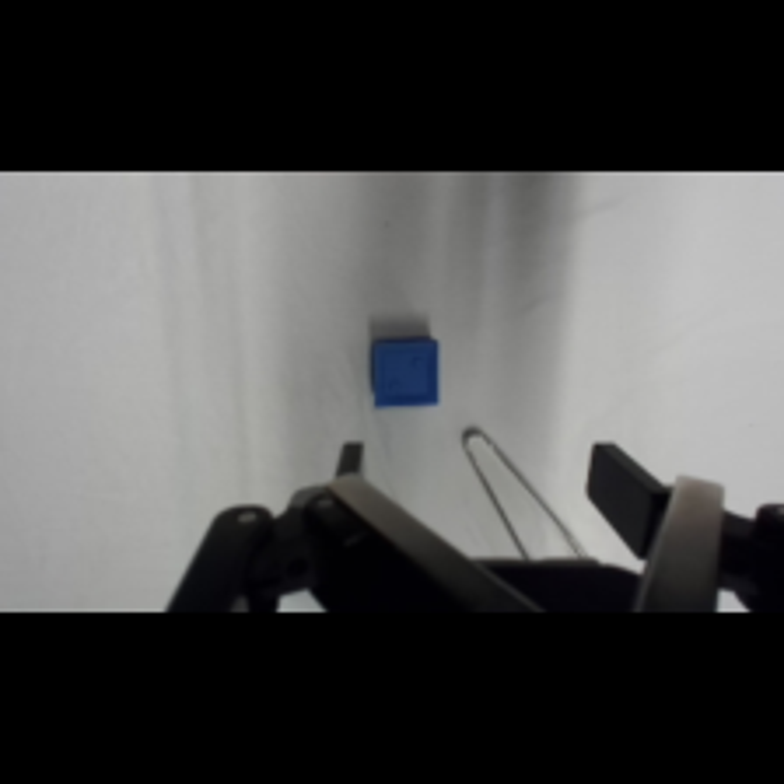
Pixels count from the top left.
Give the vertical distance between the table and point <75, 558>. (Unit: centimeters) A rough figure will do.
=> 0 centimetres
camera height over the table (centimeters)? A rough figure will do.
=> 41 centimetres
